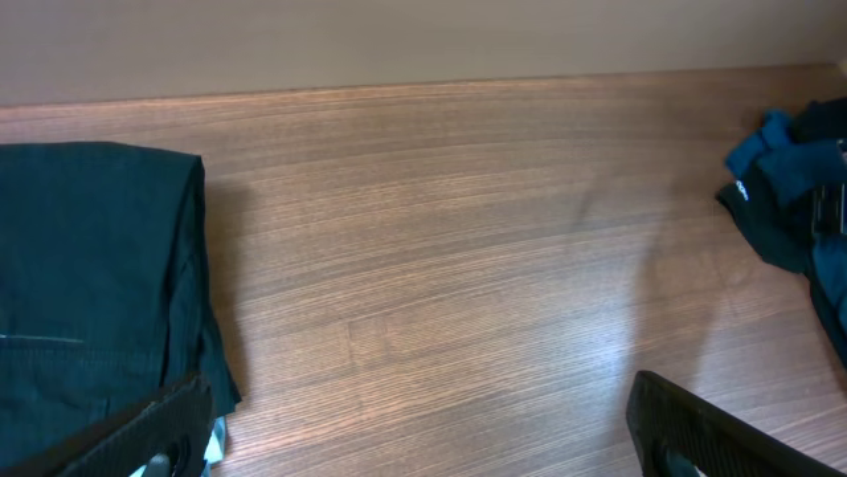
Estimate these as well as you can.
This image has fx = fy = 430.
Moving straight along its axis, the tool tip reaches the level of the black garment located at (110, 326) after 199 millimeters.
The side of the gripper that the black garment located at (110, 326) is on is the left.
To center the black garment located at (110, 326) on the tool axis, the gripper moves 247 millimeters left and 136 millimeters down.
